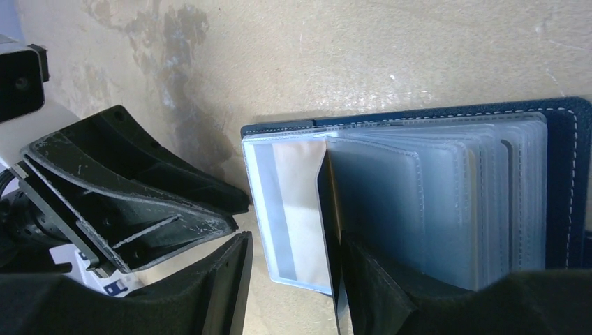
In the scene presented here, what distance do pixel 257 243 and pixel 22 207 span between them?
170 millimetres

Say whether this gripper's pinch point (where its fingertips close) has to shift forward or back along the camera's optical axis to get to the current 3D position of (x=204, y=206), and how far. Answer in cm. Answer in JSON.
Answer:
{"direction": "forward", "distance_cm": 4.3}

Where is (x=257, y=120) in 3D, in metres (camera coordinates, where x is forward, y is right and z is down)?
(0.188, -0.027, -0.031)

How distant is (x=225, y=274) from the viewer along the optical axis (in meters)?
0.094

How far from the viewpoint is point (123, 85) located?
31.3cm

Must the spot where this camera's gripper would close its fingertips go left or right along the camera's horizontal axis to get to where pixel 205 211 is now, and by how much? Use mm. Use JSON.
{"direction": "left", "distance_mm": 57}

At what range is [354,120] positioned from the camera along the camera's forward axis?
0.471 feet

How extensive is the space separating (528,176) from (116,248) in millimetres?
222

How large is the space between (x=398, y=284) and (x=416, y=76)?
8.2 cm

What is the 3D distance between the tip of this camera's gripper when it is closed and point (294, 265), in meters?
0.039

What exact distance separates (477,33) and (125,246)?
0.223m

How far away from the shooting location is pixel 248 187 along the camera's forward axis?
213 mm

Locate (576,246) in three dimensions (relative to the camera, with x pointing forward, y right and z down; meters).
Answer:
(0.099, 0.091, 0.025)

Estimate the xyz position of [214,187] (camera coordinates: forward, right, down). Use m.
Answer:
(0.210, -0.060, 0.011)

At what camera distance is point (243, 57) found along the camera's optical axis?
0.183m

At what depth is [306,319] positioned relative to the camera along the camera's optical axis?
0.207 m

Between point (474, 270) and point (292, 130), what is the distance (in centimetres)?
10.5

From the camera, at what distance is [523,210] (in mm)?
103

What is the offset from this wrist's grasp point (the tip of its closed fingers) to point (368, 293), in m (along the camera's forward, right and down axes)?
(-0.053, 0.023, 0.002)

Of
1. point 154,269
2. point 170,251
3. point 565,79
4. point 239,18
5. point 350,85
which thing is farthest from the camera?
point 154,269

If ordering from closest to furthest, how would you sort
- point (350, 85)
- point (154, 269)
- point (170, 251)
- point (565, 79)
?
point (565, 79)
point (350, 85)
point (170, 251)
point (154, 269)

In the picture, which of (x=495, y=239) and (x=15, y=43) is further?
(x=15, y=43)

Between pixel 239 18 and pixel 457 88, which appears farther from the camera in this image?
pixel 239 18

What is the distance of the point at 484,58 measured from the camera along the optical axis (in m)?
0.104

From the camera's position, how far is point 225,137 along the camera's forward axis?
8.47 inches

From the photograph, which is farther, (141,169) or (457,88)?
(141,169)

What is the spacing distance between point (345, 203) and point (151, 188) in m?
0.121
